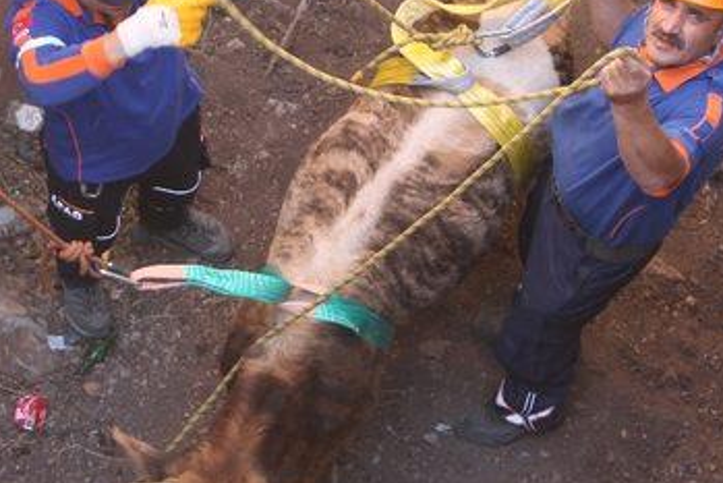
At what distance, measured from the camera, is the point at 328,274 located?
4939mm

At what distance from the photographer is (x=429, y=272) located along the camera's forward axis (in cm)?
535

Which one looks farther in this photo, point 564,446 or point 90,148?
point 564,446

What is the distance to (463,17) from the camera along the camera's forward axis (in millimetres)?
5624

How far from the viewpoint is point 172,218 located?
19.0 feet

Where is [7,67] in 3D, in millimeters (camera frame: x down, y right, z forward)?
(-803, -1635, 6040)

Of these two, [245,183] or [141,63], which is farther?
[245,183]

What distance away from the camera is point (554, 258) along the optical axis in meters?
4.99

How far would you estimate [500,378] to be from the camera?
584 cm

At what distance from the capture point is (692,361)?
5.95m

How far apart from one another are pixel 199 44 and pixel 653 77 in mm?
2918

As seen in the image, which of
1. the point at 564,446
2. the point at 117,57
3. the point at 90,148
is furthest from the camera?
the point at 564,446

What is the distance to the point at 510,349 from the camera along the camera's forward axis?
543 cm

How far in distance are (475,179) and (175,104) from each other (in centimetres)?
115

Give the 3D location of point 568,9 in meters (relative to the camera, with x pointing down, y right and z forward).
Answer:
(-0.98, 0.88, 5.56)

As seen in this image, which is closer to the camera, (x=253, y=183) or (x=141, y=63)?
(x=141, y=63)

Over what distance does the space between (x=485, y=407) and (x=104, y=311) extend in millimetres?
1666

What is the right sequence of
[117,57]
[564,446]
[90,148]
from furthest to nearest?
[564,446], [90,148], [117,57]

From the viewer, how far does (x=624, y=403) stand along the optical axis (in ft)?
19.1

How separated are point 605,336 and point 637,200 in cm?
155

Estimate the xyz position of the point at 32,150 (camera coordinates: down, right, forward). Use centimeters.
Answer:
(-42, -153, 610)

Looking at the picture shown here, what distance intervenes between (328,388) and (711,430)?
1.88 meters

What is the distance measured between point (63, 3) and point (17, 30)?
18cm
